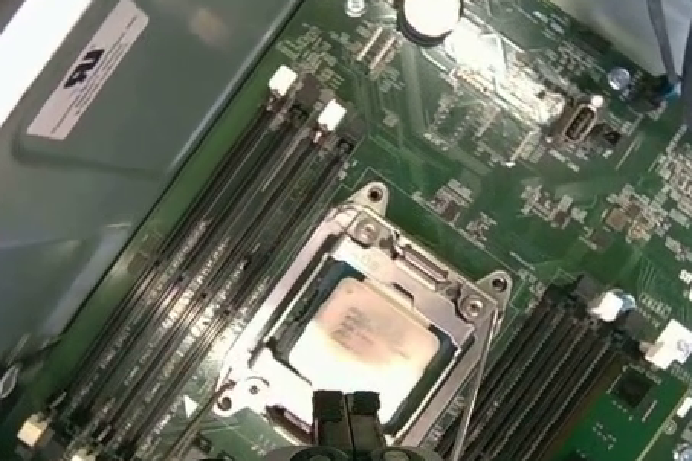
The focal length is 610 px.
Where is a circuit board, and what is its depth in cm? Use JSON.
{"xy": [628, 208], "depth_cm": 22.1}
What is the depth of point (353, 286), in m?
0.21
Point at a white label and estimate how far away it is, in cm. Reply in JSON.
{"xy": [126, 22], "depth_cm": 11.2}
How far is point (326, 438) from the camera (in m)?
0.14
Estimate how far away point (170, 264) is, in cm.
22.1
